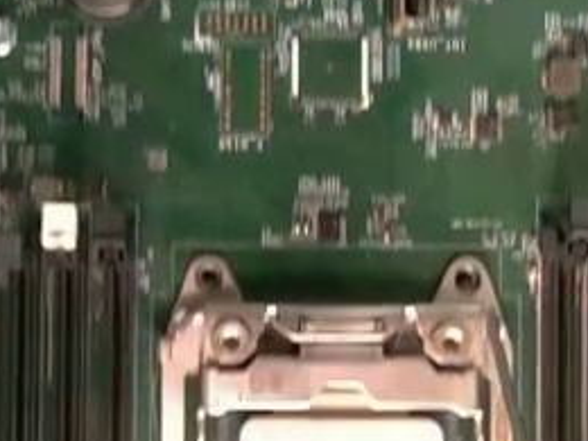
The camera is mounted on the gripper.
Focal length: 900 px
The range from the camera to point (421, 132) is 196 mm.
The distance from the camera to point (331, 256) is 197 mm.
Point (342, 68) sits 194 mm from the camera.
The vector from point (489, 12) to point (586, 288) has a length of 63 mm.
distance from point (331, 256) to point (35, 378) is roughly 69 mm
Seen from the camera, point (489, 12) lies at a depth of 195 mm.
